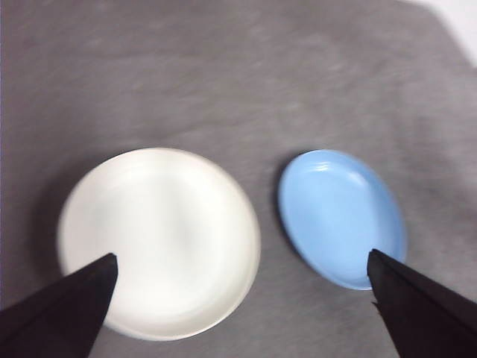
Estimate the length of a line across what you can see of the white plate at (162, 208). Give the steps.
Real size ≈ 20.6 cm
Opposite edges: (99, 165), (224, 317)
Size in the image = √((224 − 99)² + (317 − 165)²) = 197 px
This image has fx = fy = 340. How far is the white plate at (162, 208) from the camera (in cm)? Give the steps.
Distance from the camera = focal length × real size ÷ size in the image = 340 × 20.6 ÷ 197 = 35.6 cm
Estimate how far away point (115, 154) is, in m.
0.40
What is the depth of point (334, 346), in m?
0.40
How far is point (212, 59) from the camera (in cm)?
53.7
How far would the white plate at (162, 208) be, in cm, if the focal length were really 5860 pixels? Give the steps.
Distance from the camera = focal length × real size ÷ size in the image = 5860 × 20.6 ÷ 197 = 612.8 cm
